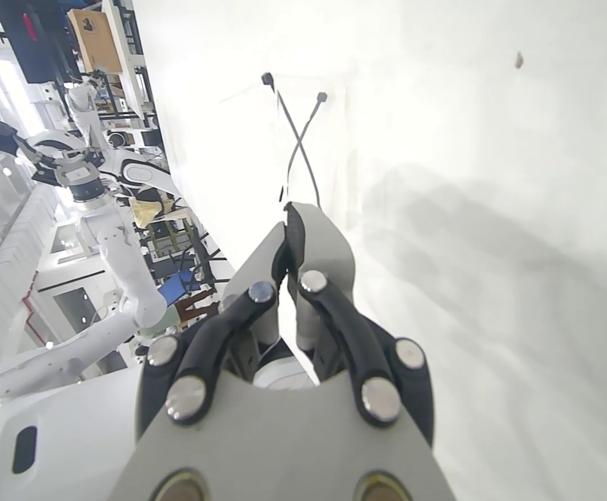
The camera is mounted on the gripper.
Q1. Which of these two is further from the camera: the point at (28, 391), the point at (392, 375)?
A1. point at (28, 391)

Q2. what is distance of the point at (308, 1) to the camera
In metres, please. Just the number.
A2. 0.119

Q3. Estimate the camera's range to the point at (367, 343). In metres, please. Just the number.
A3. 0.072

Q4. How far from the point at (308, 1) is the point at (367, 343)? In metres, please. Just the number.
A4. 0.167

